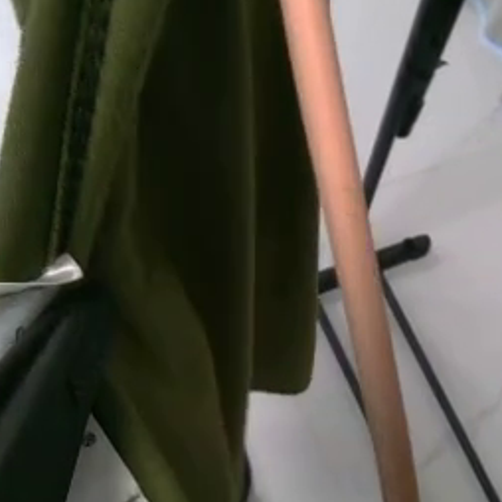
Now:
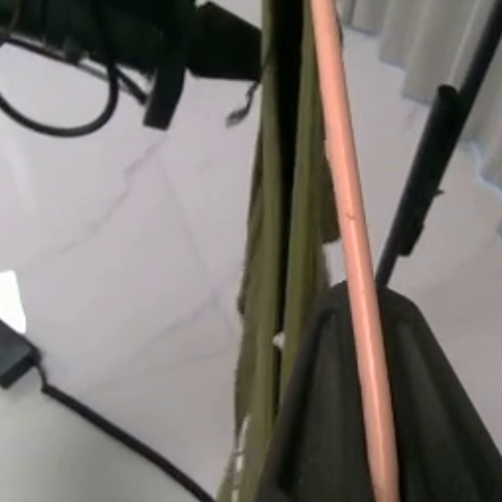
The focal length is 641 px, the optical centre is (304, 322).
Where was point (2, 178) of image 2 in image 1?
out of view
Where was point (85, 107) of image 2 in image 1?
out of view
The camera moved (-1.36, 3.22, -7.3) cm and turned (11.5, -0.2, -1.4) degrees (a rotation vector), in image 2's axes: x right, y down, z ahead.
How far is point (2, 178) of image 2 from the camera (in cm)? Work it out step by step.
Same point in image 1: out of view, so can't triangulate
Depth by eye ≈ 152.1 cm
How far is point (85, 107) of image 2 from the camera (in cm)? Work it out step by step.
Same point in image 1: out of view, so can't triangulate
Depth by eye ≈ 168.4 cm
